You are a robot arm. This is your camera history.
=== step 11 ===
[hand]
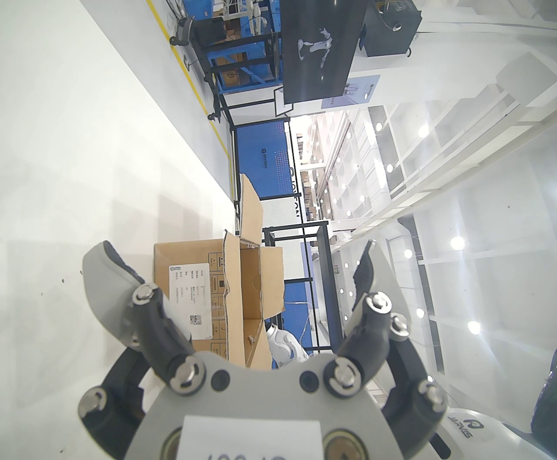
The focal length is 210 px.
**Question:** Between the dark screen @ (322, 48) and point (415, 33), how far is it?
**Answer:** Around 166 centimeters.

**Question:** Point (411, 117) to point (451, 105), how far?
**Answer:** Around 70 centimeters.

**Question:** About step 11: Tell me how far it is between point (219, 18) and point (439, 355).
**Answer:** Around 666 centimeters.

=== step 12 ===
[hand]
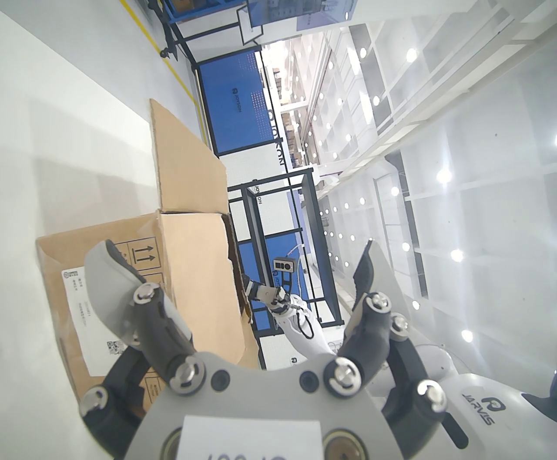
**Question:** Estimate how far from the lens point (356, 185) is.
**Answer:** Around 571 centimeters.

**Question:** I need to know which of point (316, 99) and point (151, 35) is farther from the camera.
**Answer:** Point (316, 99).

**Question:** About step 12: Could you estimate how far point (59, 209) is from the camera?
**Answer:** Around 26 centimeters.

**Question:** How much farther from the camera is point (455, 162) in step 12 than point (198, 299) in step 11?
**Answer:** 330 centimeters.

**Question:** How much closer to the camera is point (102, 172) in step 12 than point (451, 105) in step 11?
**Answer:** 323 centimeters.

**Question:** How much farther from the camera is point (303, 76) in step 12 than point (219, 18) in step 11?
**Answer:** 264 centimeters.

